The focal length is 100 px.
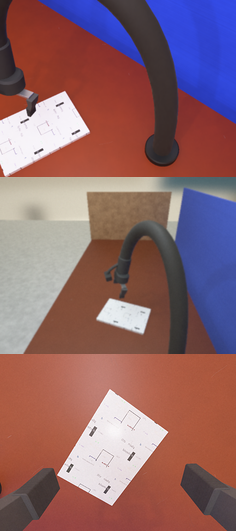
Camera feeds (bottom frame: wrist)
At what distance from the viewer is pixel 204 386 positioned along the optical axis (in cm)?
21.9

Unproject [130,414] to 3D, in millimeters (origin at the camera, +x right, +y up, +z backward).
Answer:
(29, 62, -218)

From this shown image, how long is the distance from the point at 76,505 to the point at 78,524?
64mm

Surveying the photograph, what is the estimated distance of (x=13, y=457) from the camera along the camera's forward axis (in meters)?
0.240

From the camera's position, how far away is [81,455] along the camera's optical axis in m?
0.233

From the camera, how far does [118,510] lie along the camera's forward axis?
0.276m

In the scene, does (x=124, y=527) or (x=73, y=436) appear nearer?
(x=73, y=436)

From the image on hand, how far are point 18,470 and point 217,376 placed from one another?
529mm

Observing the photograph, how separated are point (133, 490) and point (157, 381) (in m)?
0.279

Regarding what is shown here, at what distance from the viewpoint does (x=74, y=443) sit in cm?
23.7

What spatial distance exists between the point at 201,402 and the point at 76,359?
296 mm

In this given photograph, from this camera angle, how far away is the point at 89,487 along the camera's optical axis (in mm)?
249

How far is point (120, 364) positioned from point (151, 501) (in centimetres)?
35.4

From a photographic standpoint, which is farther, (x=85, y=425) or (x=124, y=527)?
(x=124, y=527)

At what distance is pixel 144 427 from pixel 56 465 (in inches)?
9.45

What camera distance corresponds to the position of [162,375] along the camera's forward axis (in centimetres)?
21.3

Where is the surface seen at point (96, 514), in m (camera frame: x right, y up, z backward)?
(-0.061, -0.207, -0.277)

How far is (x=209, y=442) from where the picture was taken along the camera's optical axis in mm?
245

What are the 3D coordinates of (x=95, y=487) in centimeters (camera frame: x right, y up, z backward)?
(-5.9, -11.6, -24.9)

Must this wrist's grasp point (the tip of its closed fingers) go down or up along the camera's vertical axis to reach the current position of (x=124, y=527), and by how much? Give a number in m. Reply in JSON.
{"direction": "down", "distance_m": 0.225}

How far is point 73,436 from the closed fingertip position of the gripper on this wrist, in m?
0.193

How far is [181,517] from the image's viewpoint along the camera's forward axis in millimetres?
286

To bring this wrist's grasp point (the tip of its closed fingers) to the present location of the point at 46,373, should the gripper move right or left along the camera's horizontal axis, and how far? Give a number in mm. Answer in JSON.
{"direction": "left", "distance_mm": 156}

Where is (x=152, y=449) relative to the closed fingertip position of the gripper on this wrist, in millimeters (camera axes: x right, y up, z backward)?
(84, 11, -152)
